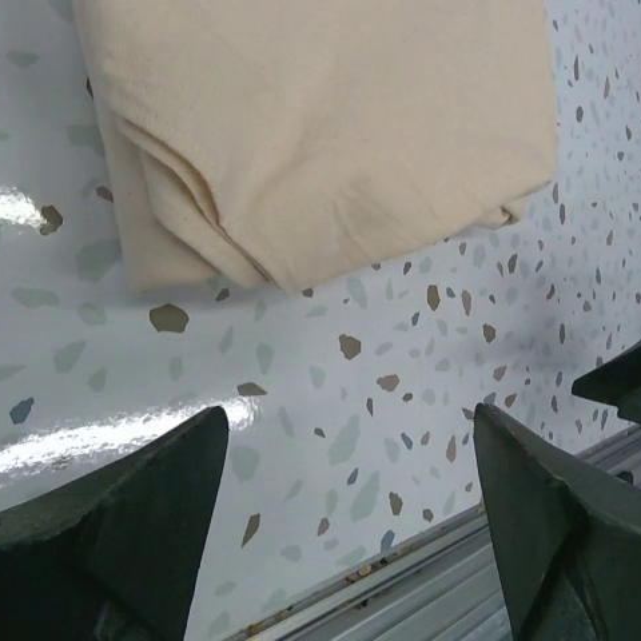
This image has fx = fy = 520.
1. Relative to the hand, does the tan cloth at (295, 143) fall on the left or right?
left
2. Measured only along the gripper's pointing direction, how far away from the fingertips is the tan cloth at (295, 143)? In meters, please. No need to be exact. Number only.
0.11
